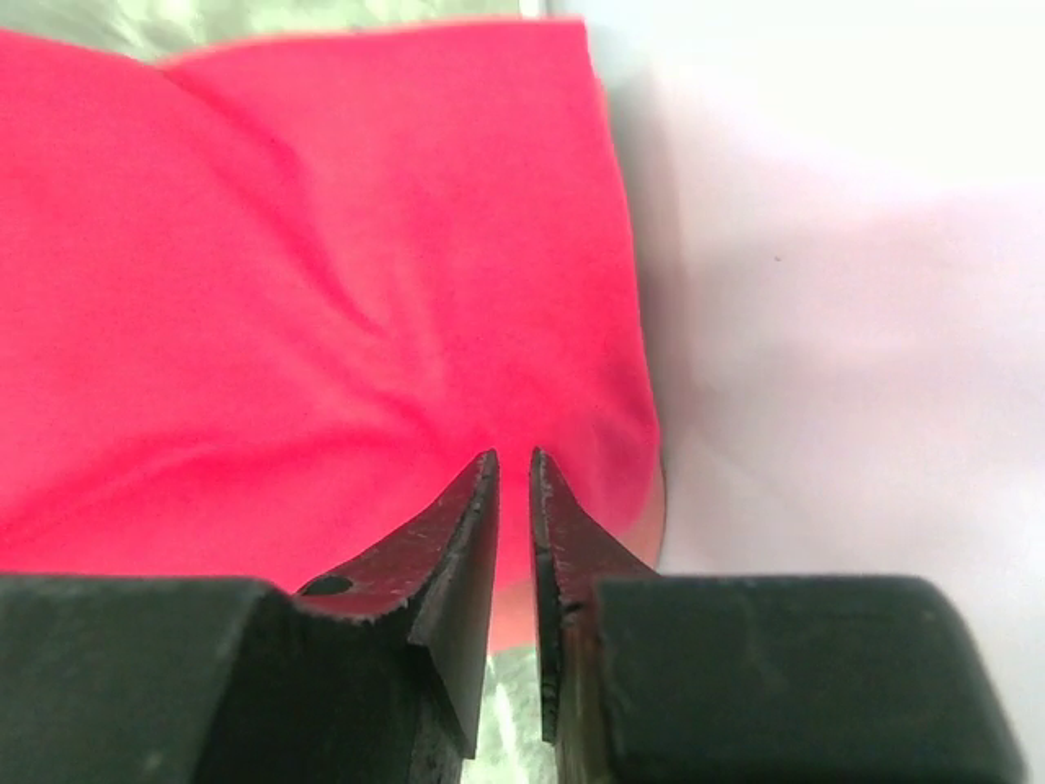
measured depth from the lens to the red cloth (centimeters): 18.1
